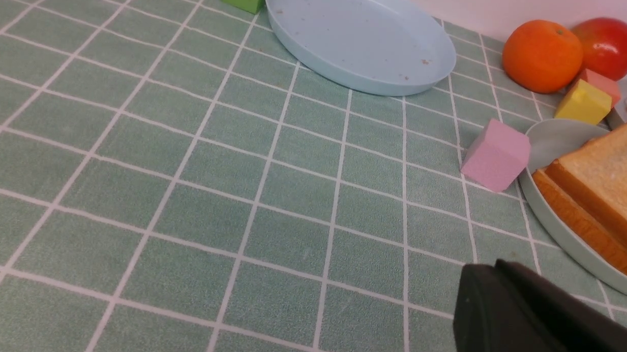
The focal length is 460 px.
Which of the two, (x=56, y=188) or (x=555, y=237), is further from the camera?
(x=555, y=237)

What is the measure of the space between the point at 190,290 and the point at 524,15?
0.482m

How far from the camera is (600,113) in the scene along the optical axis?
428 mm

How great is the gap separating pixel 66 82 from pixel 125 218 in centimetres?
11.7

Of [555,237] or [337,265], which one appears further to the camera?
[555,237]

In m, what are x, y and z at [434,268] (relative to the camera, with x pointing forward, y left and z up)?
(0.288, -0.076, -0.058)

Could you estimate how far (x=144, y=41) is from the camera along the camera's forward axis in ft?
1.176

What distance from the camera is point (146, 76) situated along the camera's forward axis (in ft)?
1.082

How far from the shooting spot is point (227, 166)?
0.293 metres

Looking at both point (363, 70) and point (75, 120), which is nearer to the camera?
point (75, 120)

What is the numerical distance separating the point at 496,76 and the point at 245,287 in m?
0.404

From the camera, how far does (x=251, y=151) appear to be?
31.0cm

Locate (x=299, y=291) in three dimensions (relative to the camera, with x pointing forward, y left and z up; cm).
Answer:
(24.5, 0.8, -6.2)

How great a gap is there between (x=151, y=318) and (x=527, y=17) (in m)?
0.507

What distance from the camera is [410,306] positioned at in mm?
261

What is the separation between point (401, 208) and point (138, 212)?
0.171m

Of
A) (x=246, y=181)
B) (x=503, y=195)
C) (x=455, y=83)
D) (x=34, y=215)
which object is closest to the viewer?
(x=34, y=215)

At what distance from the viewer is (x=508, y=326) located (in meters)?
0.088

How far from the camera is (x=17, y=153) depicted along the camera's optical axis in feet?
0.825

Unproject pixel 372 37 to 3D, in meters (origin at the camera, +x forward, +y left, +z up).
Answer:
(0.461, -0.059, 0.138)

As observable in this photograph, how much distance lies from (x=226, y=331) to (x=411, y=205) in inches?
6.37

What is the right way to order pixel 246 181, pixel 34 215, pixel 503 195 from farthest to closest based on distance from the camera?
pixel 503 195, pixel 246 181, pixel 34 215

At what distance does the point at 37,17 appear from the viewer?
33.9cm
